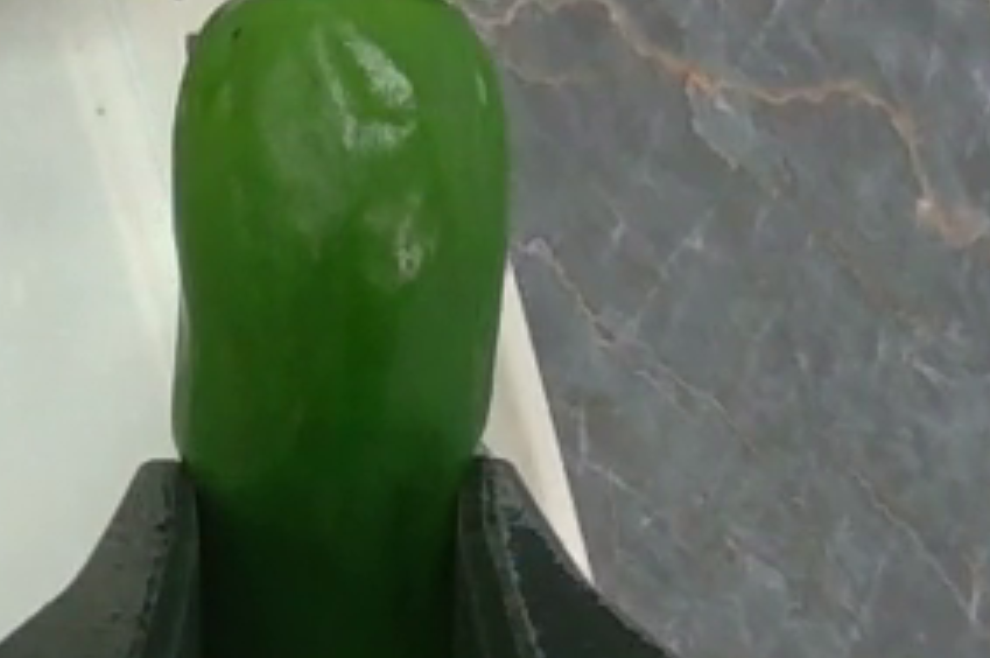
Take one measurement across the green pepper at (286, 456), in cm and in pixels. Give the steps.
Real size ≈ 2.5 cm
Opposite edges: (183, 456), (474, 456)
Size in pixels = 474 − 183 = 291 px
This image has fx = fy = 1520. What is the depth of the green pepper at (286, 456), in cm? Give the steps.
Depth = focal length × real size / size in pixels = 1520 × 2.5 / 291 = 13.1 cm
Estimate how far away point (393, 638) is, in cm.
13.1
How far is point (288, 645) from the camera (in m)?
0.130
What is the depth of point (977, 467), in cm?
44.1
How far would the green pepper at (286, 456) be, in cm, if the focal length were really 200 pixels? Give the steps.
Depth = focal length × real size / size in pixels = 200 × 2.5 / 291 = 1.7 cm
